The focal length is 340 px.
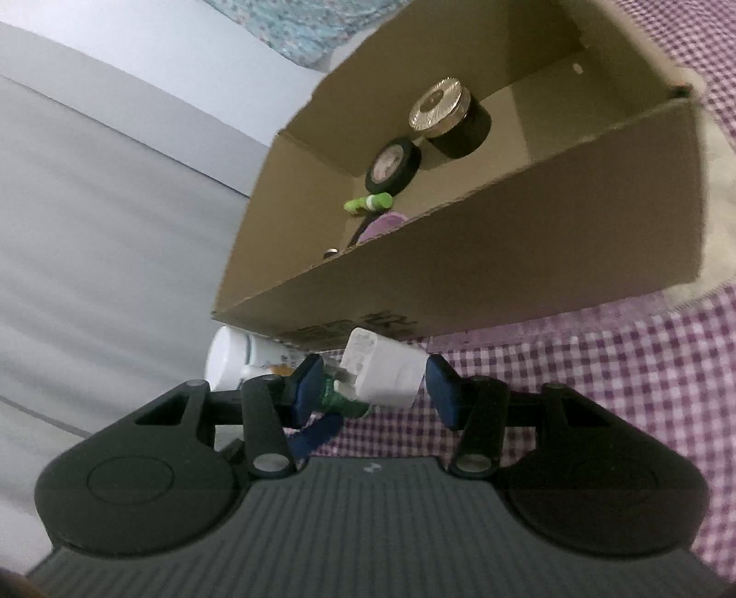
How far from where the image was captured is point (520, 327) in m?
0.191

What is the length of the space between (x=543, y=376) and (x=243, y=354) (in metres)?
0.249

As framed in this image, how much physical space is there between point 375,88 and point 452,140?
97 mm

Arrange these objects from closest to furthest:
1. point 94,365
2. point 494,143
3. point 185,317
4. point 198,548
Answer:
point 198,548 → point 494,143 → point 94,365 → point 185,317

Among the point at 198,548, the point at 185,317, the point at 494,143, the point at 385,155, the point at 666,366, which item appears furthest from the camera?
the point at 185,317

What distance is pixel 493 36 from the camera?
0.214m

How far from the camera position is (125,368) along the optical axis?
867mm

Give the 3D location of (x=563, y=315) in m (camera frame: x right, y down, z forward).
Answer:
(0.105, 0.011, 0.173)

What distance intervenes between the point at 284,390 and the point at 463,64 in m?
0.292

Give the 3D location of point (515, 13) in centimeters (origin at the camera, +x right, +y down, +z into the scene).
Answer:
(11.0, -21.9, 18.8)

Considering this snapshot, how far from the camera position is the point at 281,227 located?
0.345 m

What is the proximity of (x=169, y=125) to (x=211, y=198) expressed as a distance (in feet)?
1.115

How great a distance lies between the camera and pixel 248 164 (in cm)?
109.0

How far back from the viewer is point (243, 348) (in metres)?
0.303

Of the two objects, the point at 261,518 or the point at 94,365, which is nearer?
the point at 261,518

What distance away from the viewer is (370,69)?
27.0 centimetres

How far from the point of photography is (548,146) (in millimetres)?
210

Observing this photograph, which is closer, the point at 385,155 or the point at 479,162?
the point at 479,162

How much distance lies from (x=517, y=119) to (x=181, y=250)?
114.6cm

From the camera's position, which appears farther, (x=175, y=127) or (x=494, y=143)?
(x=175, y=127)

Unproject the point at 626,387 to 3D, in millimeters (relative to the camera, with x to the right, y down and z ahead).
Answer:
(121, 44, 131)

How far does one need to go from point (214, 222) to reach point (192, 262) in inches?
7.04

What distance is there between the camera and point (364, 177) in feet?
1.326
